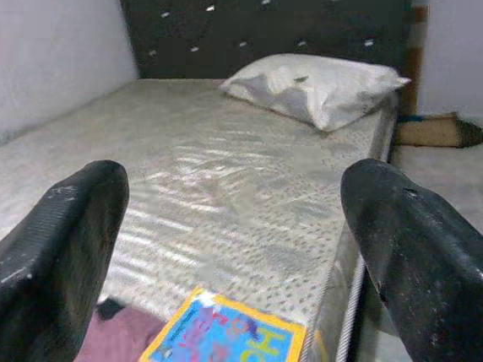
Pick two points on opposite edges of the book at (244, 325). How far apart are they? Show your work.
Actual size ≈ 19.6 cm
Edges: (165, 325), (303, 325)
Size in the image = 303 − 165 = 138 px
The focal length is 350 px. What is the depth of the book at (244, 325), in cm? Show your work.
Depth = focal length × actual size / size in the image = 350 × 19.6 / 138 = 49.7 cm
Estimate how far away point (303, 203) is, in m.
0.736
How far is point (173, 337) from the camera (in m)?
0.467
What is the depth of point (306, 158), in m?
0.899
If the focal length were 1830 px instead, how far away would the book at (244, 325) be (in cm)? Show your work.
Depth = focal length × actual size / size in the image = 1830 × 19.6 / 138 = 259.9 cm
